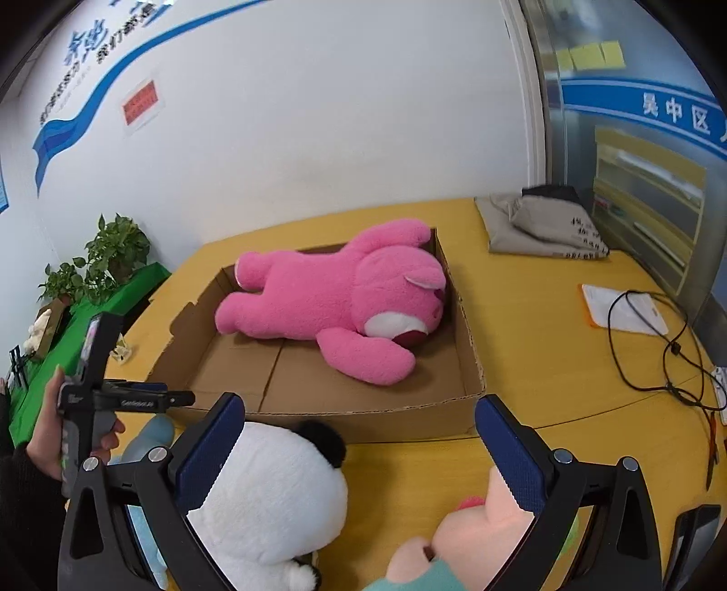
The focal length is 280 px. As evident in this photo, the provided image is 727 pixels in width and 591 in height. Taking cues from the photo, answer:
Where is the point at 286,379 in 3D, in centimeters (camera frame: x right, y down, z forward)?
(-10.4, 9.2, 37.5)

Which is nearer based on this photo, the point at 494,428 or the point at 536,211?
the point at 494,428

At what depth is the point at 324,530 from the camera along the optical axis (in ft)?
0.527

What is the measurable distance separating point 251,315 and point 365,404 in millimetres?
218

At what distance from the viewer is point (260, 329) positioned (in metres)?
0.404

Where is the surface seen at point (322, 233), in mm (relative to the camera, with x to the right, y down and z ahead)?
(-109, -231, 786)

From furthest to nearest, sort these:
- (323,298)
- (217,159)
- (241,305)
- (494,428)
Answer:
(217,159)
(241,305)
(323,298)
(494,428)

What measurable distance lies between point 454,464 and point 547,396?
14.2 cm

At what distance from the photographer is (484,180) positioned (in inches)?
30.78

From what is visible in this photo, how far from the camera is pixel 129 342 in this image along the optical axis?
1.884ft

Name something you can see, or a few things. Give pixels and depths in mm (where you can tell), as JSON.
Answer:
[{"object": "folded grey bag", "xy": [540, 225], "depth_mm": 505}, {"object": "peach-coloured plush", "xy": [459, 541]}, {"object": "light blue plush", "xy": [150, 437], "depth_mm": 241}, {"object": "big pink plush bear", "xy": [336, 296], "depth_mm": 352}, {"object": "shallow cardboard box", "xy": [468, 355]}, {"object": "yellow wooden table", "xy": [545, 318], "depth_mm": 364}]

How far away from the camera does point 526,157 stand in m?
0.697

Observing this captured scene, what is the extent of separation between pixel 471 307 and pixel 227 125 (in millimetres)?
954

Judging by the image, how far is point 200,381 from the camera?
0.400 m

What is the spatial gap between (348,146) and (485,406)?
0.880m

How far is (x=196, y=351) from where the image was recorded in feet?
1.430

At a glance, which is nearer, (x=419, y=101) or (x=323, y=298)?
(x=323, y=298)

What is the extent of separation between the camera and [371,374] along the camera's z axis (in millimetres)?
311
